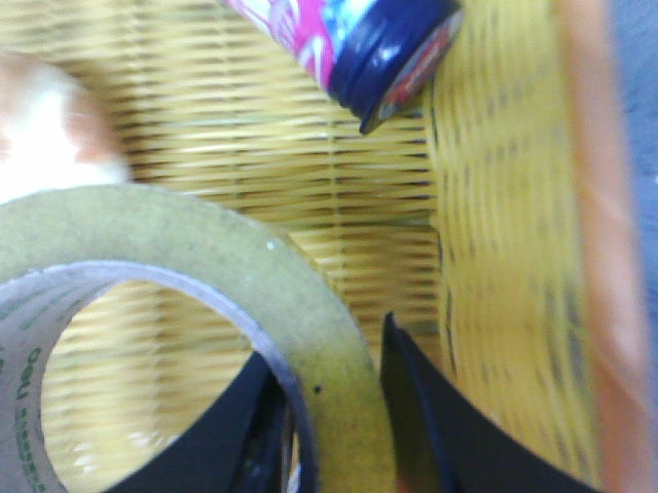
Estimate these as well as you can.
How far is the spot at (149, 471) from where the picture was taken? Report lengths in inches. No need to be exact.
3 in.

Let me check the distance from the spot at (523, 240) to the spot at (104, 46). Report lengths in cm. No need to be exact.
17 cm.

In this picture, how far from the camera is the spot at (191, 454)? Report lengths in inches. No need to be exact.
3 in.

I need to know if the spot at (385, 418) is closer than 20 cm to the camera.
Yes.

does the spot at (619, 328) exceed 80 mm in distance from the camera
Yes.

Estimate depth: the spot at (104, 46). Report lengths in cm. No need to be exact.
20 cm.

